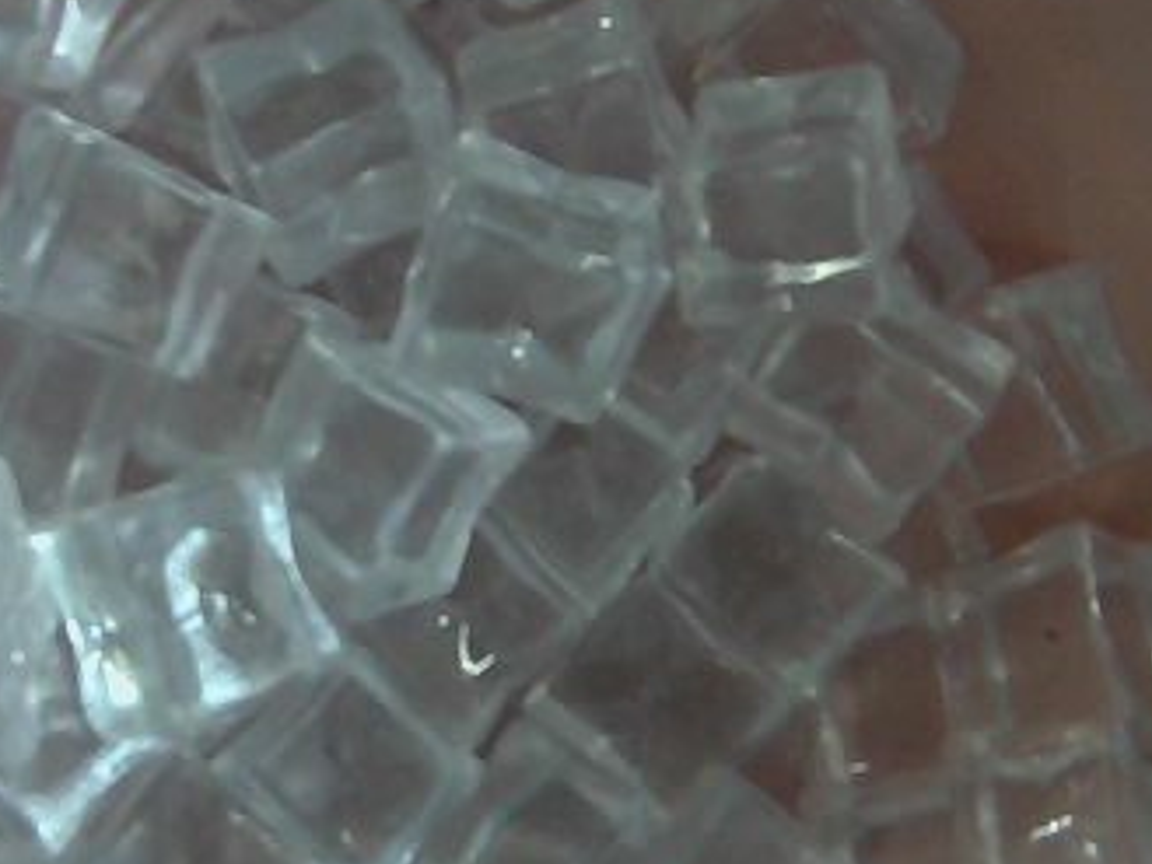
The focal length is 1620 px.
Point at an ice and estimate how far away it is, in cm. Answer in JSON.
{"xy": [537, 278], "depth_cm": 18.0}
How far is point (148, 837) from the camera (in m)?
0.175
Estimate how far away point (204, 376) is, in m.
0.176
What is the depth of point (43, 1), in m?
0.157
